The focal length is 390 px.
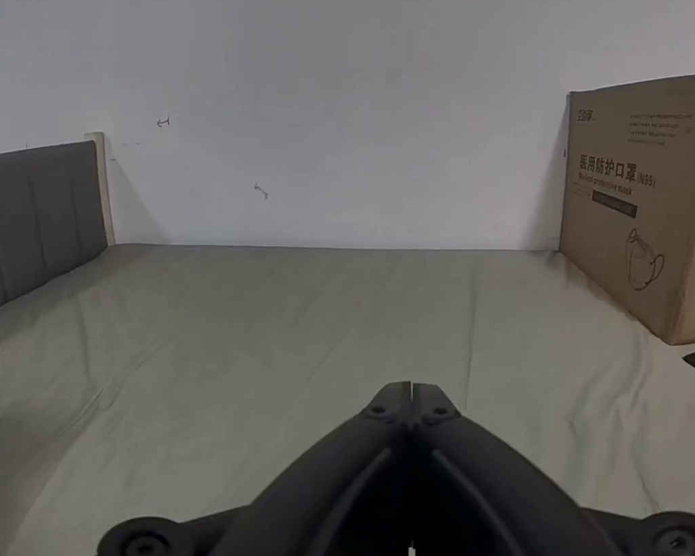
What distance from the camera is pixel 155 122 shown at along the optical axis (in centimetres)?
109.0

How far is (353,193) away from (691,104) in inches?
34.69

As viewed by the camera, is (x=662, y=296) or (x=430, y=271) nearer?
(x=662, y=296)

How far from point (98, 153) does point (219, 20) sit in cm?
59.5

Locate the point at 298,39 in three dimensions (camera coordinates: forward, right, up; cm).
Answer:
(96.0, -16.2, 67.1)

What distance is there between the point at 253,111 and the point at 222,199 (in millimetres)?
287

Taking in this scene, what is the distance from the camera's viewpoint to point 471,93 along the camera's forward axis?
3.147 feet

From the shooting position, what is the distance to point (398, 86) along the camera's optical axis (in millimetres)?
979

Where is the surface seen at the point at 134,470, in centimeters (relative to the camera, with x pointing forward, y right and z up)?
(37.2, -24.6, -22.3)

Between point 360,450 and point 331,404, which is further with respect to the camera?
point 331,404

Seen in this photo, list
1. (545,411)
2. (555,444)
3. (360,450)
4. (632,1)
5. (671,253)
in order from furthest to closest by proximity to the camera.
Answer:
1. (632,1)
2. (671,253)
3. (545,411)
4. (555,444)
5. (360,450)

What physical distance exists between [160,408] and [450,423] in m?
0.50

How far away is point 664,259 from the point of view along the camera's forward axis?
56.0 centimetres

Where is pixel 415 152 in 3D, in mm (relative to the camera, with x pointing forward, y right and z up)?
(1041, 190, 355)

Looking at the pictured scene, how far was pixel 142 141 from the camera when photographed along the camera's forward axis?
1.12 meters

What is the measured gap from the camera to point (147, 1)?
0.94 metres

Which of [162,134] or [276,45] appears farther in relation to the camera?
[162,134]

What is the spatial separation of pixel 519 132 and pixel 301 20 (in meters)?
0.72

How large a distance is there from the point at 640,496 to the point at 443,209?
917 millimetres

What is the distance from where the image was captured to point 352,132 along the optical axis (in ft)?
3.42

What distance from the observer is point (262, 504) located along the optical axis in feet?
0.21

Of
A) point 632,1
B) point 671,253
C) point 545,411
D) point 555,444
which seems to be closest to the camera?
point 555,444

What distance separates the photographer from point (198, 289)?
33.57 inches
